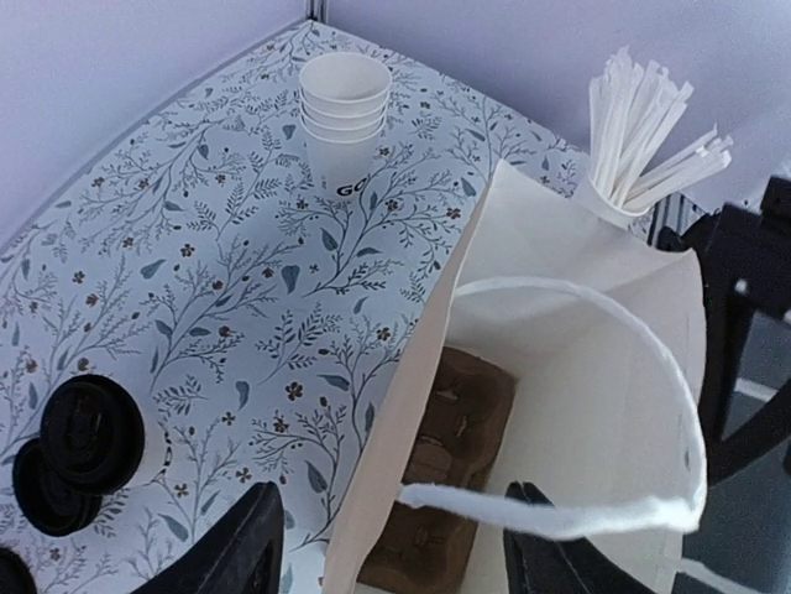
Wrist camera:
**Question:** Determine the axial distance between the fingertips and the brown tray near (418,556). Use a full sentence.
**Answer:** Moving straight along its axis, the tool tip reaches the level of the brown tray near (418,556) after 10.8 centimeters.

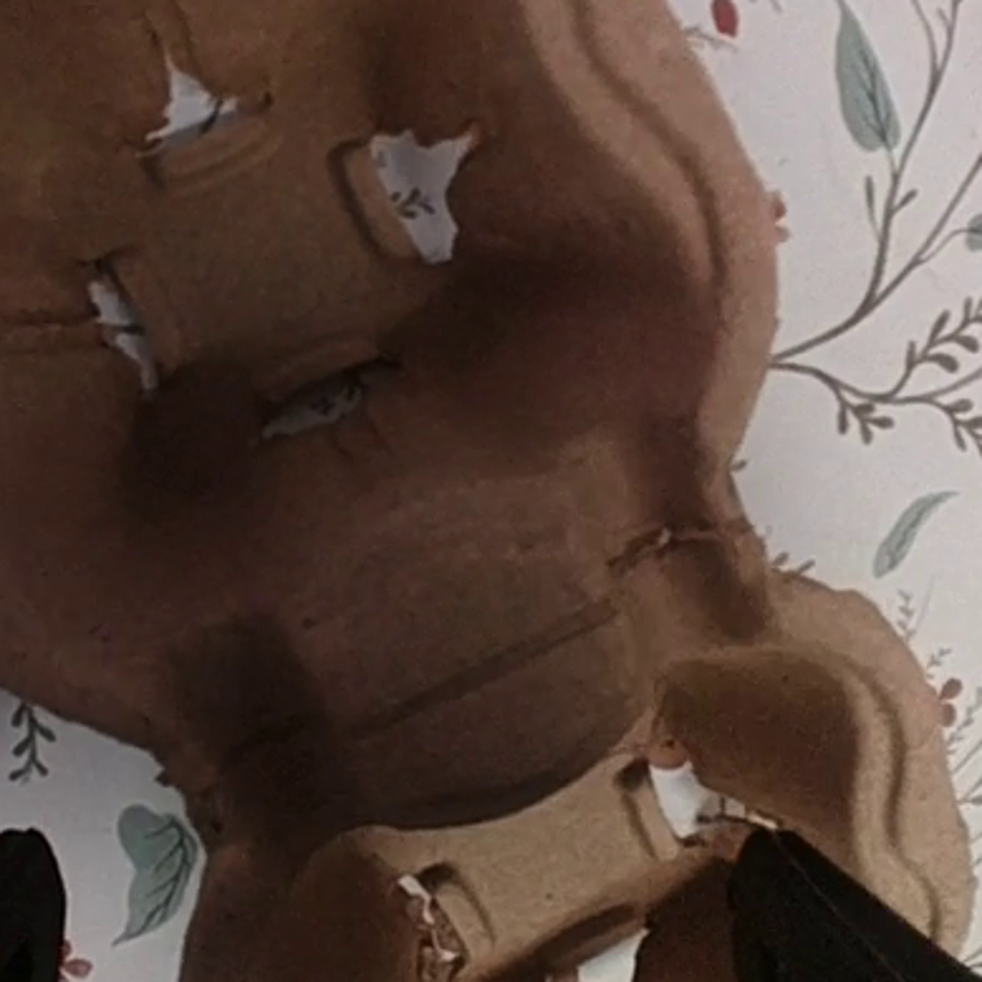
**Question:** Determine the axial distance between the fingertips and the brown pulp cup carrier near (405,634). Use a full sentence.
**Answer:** Moving straight along its axis, the tool tip reaches the level of the brown pulp cup carrier near (405,634) after 0.6 centimeters.

